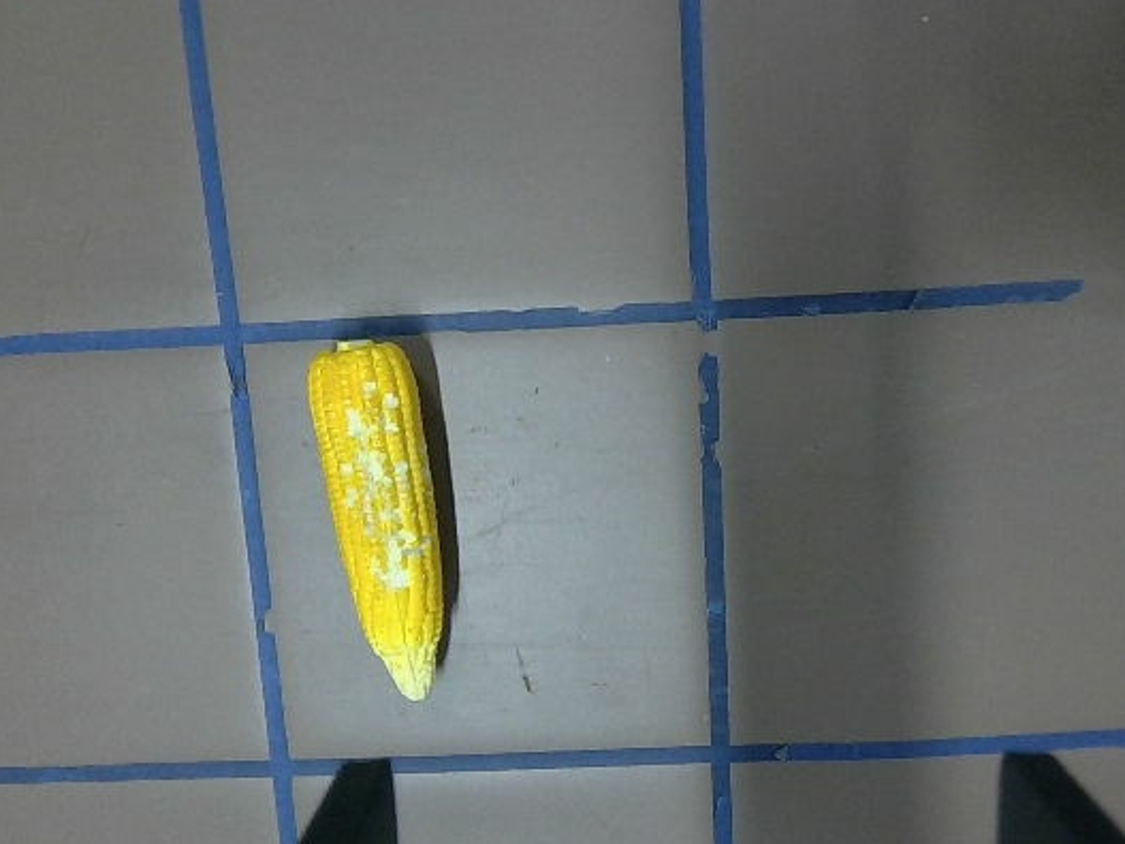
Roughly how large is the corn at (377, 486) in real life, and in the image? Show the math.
Physical size ≈ 18.0 cm
Endpoints: (354, 342), (413, 698)
Size in the image = √((413 − 354)² + (698 − 342)²) = 361 px
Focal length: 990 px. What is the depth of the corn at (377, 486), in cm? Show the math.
Distance from the camera = focal length × physical size ÷ size in the image = 990 × 18.0 ÷ 361 = 49.4 cm
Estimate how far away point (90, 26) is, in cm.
47.0
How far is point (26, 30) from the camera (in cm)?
47.1
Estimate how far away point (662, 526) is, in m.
0.51
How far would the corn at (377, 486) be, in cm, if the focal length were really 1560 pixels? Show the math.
Distance from the camera = focal length × physical size ÷ size in the image = 1560 × 18.0 ÷ 361 = 77.8 cm
